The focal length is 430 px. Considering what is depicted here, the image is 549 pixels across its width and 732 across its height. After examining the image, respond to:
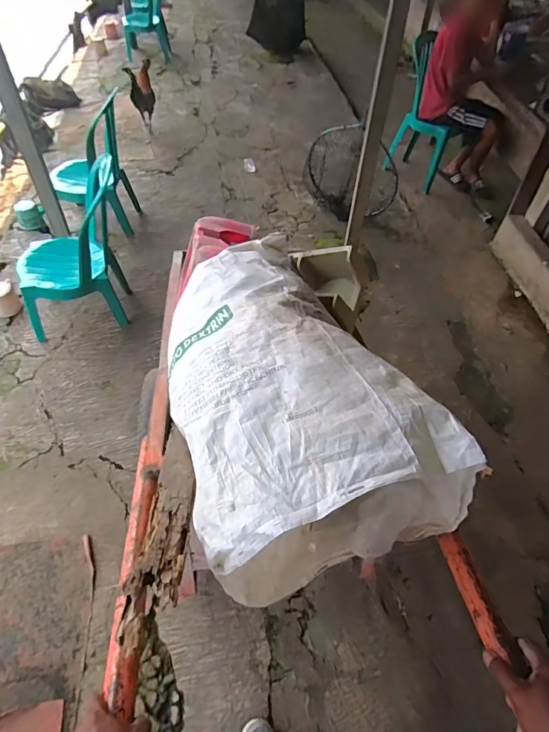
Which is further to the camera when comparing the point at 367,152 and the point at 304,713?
the point at 367,152

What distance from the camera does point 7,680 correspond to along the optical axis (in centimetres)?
120.3

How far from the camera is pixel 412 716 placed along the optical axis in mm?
1212

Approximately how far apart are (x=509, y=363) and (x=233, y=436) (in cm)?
195.0

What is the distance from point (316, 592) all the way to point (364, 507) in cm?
89.1

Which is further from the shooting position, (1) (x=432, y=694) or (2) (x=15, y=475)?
(2) (x=15, y=475)

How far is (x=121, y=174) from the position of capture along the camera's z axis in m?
2.530

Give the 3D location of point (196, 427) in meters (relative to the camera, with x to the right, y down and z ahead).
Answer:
(-0.106, 0.084, 0.591)

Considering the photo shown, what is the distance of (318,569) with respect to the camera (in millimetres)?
664

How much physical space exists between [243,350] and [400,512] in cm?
33.8

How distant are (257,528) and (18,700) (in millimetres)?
1223

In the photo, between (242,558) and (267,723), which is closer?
(242,558)

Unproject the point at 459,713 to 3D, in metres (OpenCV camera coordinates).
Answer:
(0.512, 0.964, 1.199)

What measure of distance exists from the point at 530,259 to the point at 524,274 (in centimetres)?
11.6

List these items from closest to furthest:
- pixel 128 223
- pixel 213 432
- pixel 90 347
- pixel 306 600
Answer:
1. pixel 213 432
2. pixel 306 600
3. pixel 90 347
4. pixel 128 223

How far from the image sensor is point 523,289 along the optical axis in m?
2.506

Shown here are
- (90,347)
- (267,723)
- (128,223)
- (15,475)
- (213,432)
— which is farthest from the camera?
(128,223)

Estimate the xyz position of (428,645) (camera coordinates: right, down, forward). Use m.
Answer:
(0.466, 0.844, 1.307)

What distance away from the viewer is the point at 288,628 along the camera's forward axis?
1340 mm

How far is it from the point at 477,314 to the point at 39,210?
8.147ft

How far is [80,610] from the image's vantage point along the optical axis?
4.293 ft

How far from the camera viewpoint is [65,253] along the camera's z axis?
6.381ft

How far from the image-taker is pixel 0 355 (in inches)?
76.23
